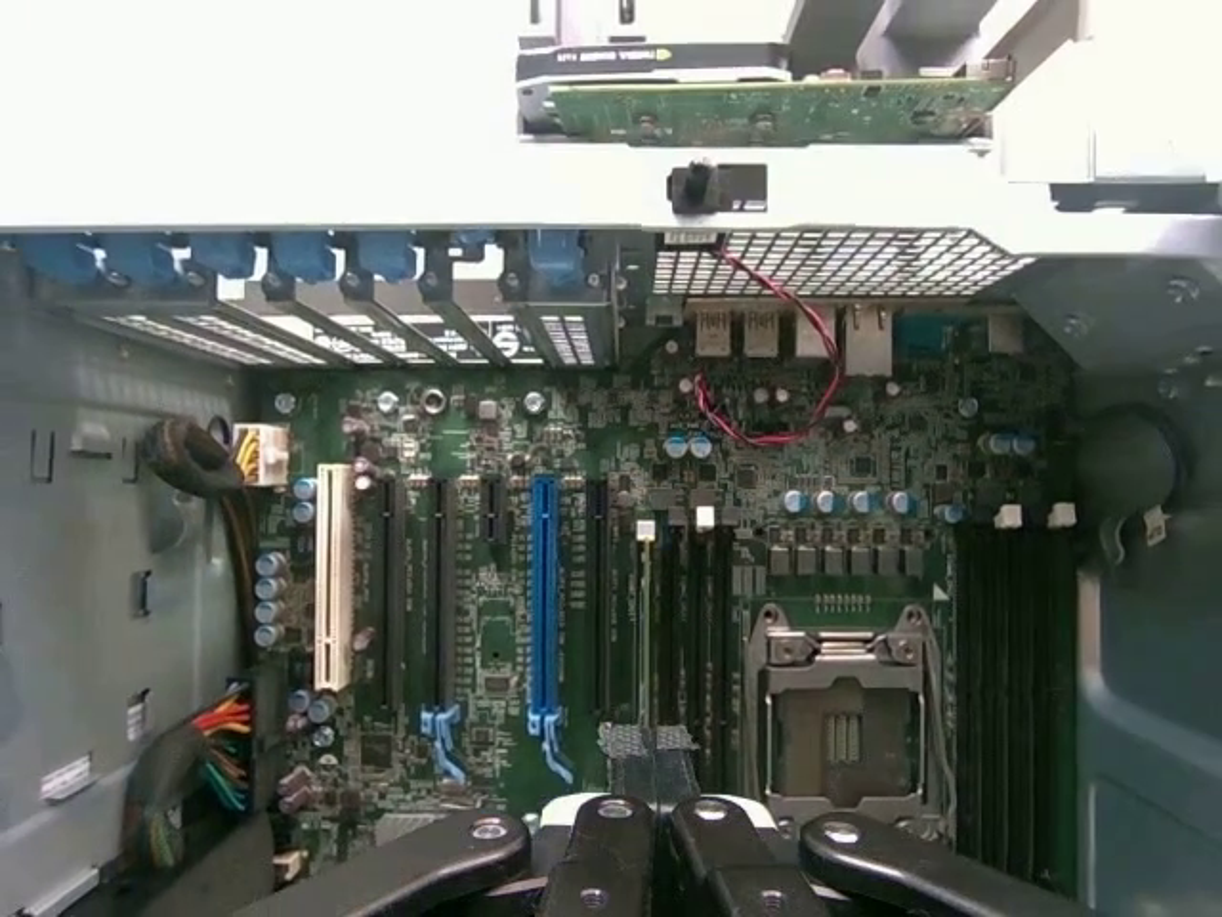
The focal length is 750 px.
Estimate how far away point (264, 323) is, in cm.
22.3
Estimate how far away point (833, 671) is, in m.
0.288
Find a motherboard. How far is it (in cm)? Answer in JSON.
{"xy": [520, 562], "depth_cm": 30.0}
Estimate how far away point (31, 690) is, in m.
0.197
